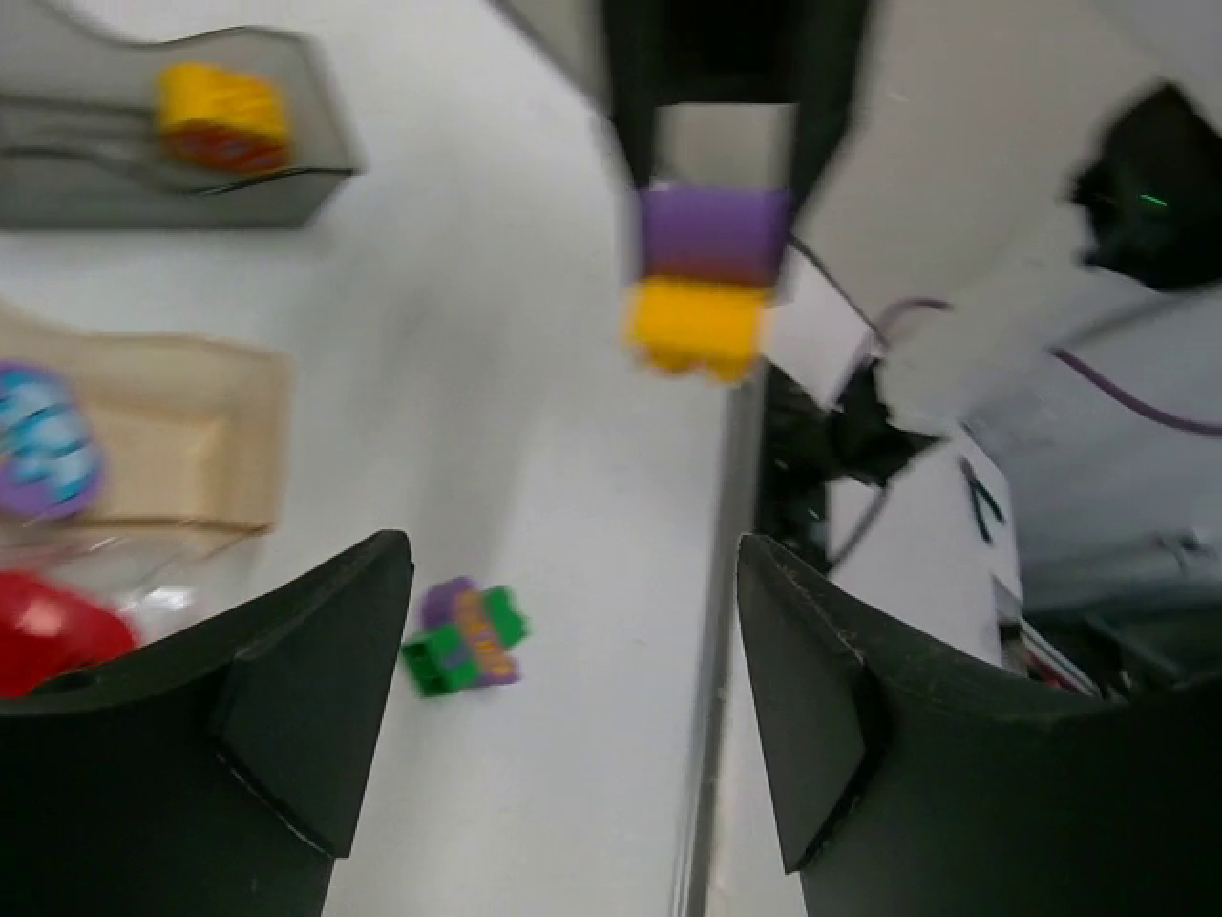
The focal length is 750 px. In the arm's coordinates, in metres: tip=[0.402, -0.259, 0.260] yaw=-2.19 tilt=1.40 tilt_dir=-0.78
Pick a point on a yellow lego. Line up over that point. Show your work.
Yellow lego: at (222, 119)
Spot straight below the gripper: (195, 694)
Offset right in the image ≈ -0.059 m (measured in the arm's xy plane; from this camera angle, the point appears right of the landing spot)
Offset up in the image ≈ 0.264 m
Image right, in the arm's axes = (cos(yaw), sin(yaw)) = (cos(-2.19), sin(-2.19)) = (-0.580, -0.814)
Image up, in the arm's axes = (-sin(yaw), cos(yaw)) = (0.814, -0.580)
Move = offset right × image right + offset up × image up = -0.059 × (-0.580, -0.814) + 0.264 × (0.814, -0.580) = (0.249, -0.105) m
Target = tip + move = (0.402, -0.259) + (0.249, -0.105) = (0.651, -0.364) m
Distance to move = √(0.249² + (-0.105)²) = 0.270 m
Lined up already (within 0.02 m)? 0.270 ≥ 0.02, so no
